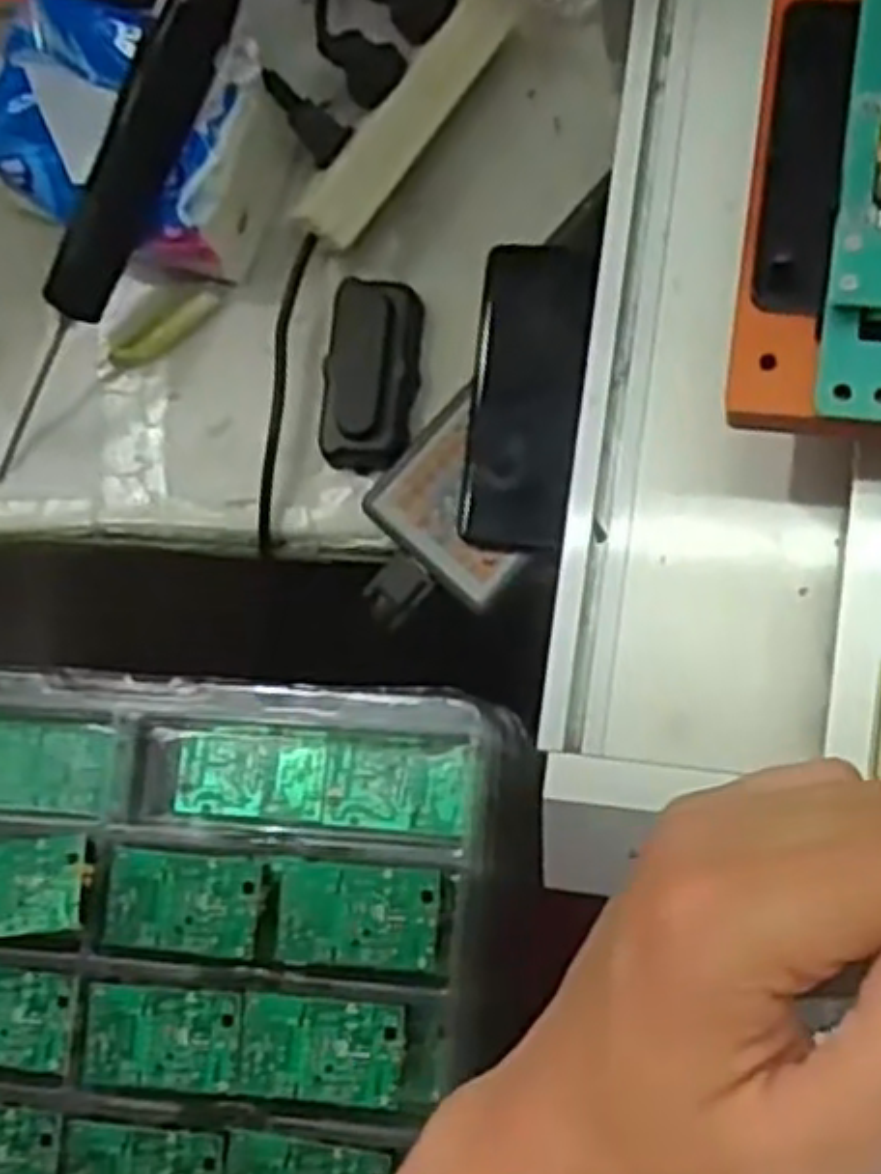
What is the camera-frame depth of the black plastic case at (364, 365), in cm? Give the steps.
Opposite edges: (381, 280), (361, 476)
Physical size parallel to the image plane ≈ 11.3 cm
Apparent size = sqrt((381 - 361)^2 + (476 - 280)^2) = 197 px
Focal length ≈ 1210 px
Depth = focal length * physical size / apparent size = 1210 * 11.3 / 197 = 69.4 cm
